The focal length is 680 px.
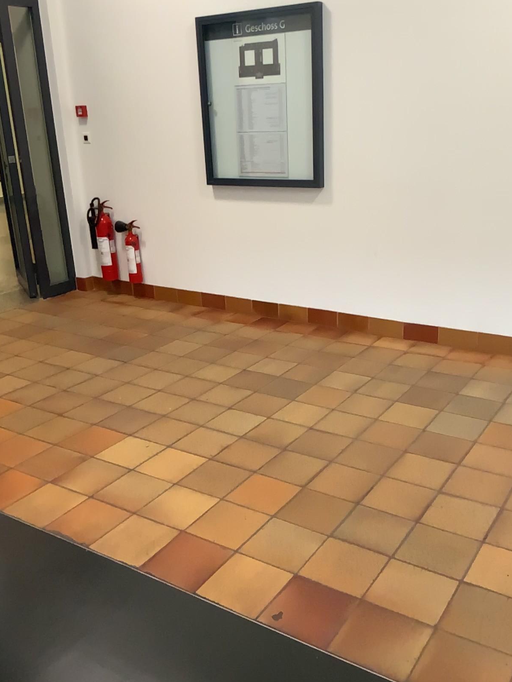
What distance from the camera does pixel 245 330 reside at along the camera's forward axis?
15.7 ft

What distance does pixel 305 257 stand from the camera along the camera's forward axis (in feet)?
16.0

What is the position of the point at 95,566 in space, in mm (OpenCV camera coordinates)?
(-565, 794, 2395)

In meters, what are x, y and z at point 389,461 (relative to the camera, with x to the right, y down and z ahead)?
(0.60, 0.54, 3.03)

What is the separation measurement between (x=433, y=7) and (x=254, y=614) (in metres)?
3.43

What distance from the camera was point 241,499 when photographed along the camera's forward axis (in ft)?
9.13

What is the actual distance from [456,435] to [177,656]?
1.78 metres

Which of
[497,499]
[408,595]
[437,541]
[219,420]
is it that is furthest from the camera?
[219,420]

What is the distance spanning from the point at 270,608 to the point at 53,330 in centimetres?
329

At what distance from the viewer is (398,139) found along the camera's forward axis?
4.22 meters

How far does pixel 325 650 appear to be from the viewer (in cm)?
199

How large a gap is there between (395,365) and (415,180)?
117cm

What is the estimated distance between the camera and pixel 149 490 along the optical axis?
9.44 feet

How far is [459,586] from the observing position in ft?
7.26

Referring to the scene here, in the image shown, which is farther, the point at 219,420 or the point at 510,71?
the point at 510,71

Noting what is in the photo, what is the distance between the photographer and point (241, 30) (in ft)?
15.1

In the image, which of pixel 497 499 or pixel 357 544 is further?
pixel 497 499

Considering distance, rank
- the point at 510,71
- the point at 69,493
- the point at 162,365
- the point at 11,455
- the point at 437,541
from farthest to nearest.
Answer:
the point at 162,365 > the point at 510,71 > the point at 11,455 > the point at 69,493 > the point at 437,541

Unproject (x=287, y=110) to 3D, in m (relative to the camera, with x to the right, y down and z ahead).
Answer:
(0.21, -1.56, 4.59)

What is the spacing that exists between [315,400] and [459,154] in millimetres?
1727

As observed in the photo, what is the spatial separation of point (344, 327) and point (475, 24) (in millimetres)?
2041

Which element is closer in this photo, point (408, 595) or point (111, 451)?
point (408, 595)

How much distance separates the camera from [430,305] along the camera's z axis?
14.6ft
